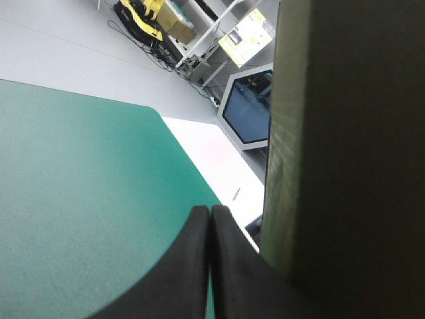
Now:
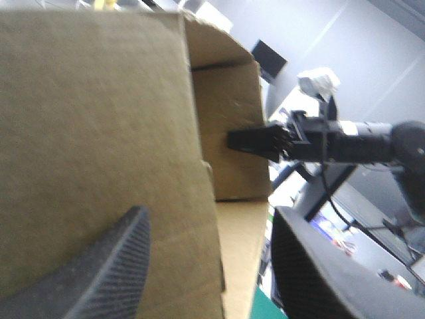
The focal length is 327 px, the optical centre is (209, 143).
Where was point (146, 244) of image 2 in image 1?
on the gripper
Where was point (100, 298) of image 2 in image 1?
on the gripper
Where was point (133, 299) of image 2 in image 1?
on the gripper
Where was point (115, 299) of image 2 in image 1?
on the gripper
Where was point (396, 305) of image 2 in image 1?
on the gripper
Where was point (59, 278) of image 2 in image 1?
on the gripper
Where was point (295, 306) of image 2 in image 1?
on the gripper
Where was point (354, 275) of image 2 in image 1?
on the gripper
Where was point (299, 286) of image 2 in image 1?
on the gripper
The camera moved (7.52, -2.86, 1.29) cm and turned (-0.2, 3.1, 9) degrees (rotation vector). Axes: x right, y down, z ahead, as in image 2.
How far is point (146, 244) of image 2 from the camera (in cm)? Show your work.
Match in image 1: it moves with the camera, so can't triangulate
Depth by eye: about 11.3 cm
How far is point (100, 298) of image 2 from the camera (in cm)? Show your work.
Match in image 1: it moves with the camera, so can't triangulate
Depth by eye: about 7.1 cm
